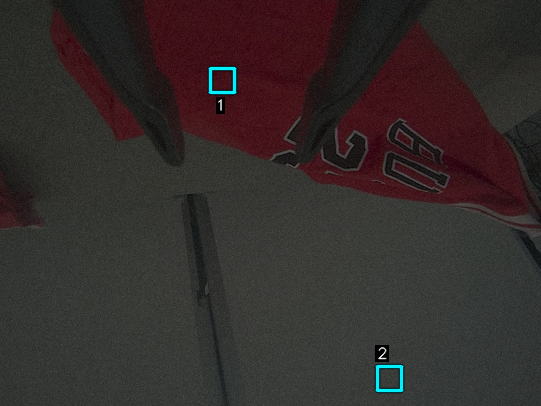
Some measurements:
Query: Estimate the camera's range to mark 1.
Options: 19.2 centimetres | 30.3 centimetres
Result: 19.2 centimetres
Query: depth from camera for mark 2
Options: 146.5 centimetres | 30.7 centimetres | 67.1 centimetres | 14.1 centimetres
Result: 67.1 centimetres
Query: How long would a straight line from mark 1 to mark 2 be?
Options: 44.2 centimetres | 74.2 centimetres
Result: 74.2 centimetres
